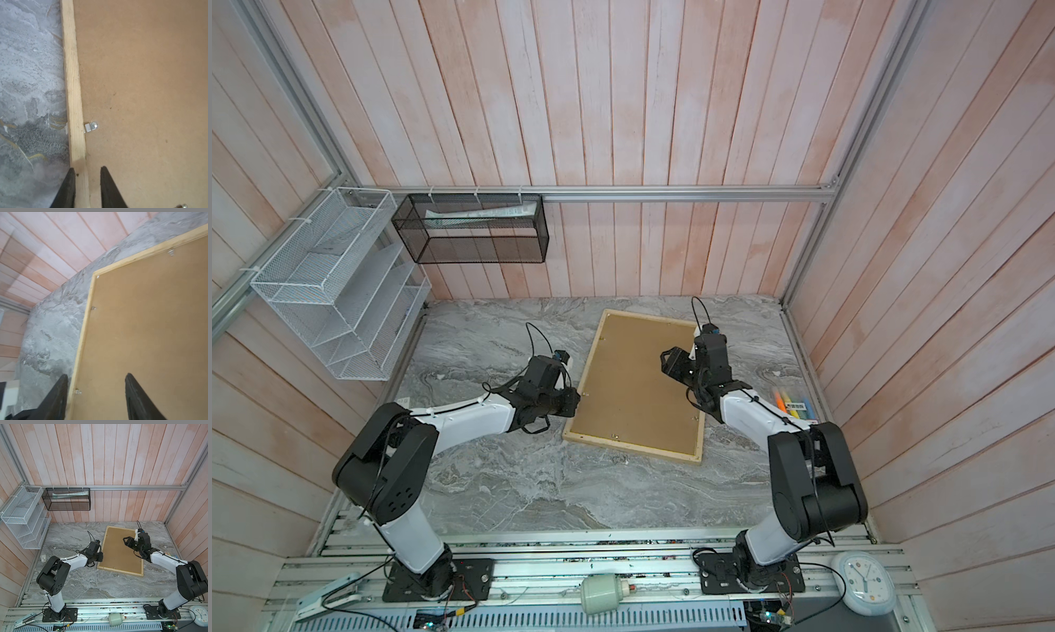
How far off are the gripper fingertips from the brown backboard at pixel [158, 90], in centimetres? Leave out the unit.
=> 14.0
